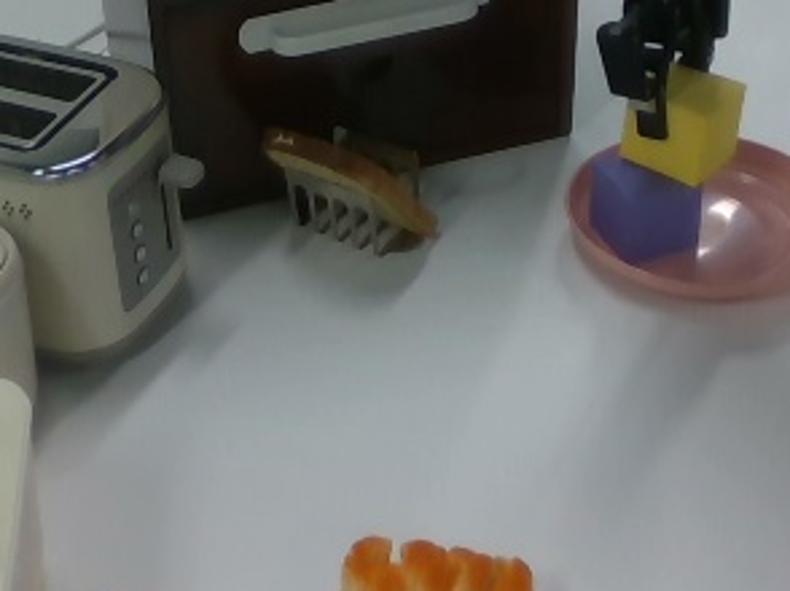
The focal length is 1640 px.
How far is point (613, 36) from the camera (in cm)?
113.5
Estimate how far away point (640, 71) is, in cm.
114.4
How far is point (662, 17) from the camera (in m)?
1.152
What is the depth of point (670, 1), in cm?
115.5
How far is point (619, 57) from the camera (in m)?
1.147
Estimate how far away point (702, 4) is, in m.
1.171
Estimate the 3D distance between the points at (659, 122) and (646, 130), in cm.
1.1
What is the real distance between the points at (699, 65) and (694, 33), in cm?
3.1
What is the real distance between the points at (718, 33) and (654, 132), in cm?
9.6
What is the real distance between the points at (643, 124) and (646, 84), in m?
0.046
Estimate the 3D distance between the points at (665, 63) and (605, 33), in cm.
5.3
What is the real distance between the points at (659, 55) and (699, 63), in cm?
6.8
